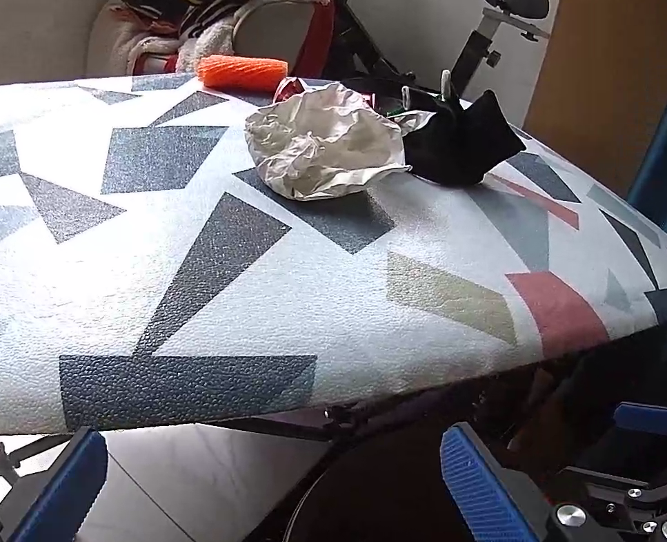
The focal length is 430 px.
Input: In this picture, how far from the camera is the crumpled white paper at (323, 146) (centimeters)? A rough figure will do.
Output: 32cm
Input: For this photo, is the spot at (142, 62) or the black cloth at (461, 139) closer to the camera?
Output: the black cloth at (461, 139)
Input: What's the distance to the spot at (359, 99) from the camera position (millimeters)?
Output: 344mm
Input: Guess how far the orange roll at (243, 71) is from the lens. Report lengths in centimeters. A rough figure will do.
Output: 51cm
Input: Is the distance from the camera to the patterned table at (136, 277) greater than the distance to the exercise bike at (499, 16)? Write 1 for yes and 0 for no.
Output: 0
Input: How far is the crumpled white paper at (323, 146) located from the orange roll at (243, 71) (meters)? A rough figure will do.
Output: 0.28m
